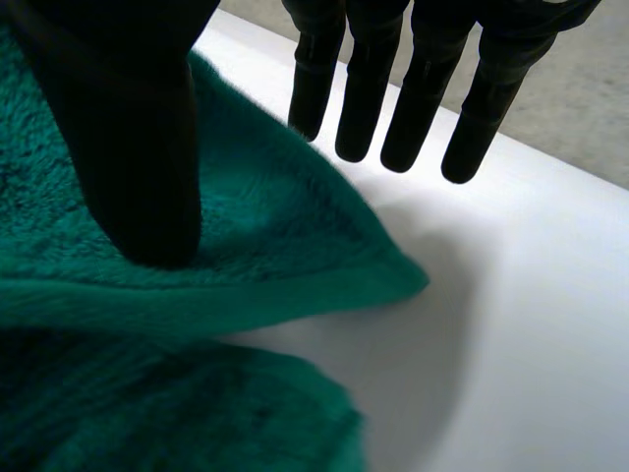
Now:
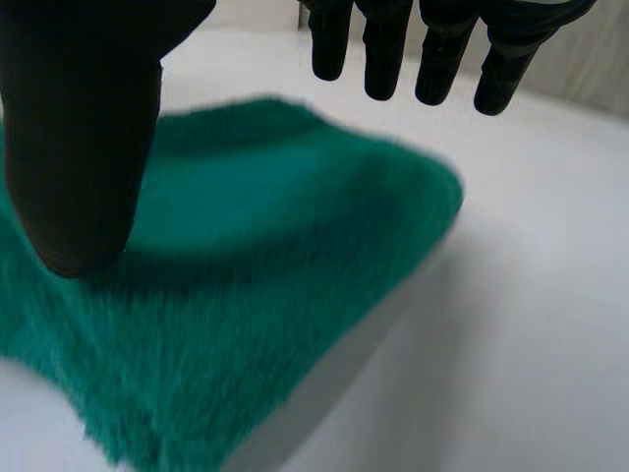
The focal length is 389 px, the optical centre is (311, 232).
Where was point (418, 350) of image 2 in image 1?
out of view
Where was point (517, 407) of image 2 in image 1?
out of view
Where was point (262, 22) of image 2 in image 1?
out of view
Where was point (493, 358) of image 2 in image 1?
out of view
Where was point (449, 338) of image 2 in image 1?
out of view
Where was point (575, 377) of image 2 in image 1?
out of view
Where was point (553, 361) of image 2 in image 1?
out of view
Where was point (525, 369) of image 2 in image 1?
out of view
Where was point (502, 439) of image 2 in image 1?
out of view
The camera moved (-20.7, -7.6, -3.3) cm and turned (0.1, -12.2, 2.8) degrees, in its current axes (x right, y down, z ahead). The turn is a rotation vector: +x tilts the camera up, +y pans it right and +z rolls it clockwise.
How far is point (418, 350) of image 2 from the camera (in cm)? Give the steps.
Same point in image 1: out of view, so can't triangulate
Estimated depth ≈ 18.7 cm
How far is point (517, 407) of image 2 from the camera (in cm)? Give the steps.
Same point in image 1: out of view, so can't triangulate
Estimated depth ≈ 16.4 cm
